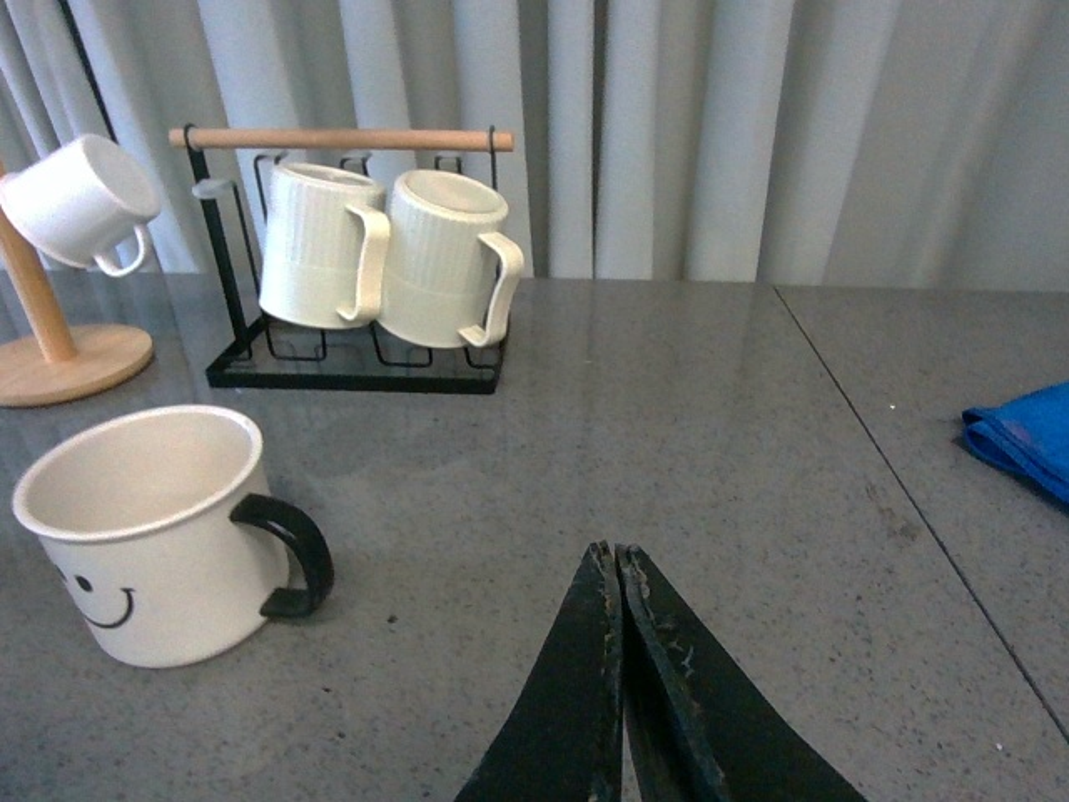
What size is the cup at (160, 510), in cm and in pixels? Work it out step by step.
Physical size ≈ 12.2 cm
Edge pixels: (107, 422), (239, 642)
Apparent size = √((239 - 107)² + (642 - 422)²) = 257 px
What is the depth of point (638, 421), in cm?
48.2
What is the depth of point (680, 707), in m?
0.07
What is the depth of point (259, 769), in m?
0.26
